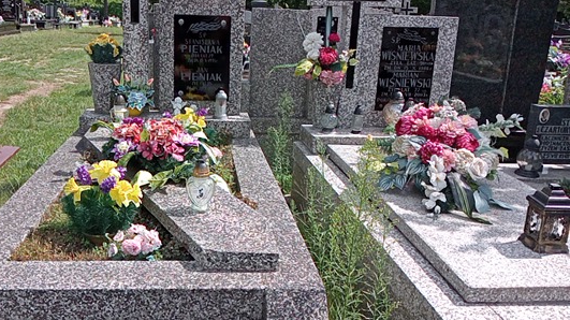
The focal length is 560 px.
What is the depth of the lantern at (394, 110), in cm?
351.5
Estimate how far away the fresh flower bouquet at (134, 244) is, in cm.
188.3
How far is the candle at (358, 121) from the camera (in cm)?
342.1
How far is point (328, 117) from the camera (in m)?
3.512
